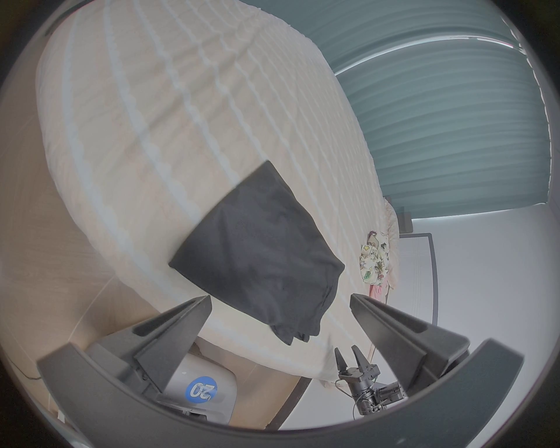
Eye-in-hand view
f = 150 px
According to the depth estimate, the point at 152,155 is thirteen centimetres from the camera.
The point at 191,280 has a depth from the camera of fourteen centimetres.
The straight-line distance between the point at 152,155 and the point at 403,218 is two hundred fourteen centimetres.
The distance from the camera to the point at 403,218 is one hundred fifty-one centimetres.
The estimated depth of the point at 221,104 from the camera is nineteen centimetres.
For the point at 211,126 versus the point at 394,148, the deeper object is the point at 394,148.
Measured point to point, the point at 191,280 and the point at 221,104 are twenty-five centimetres apart.
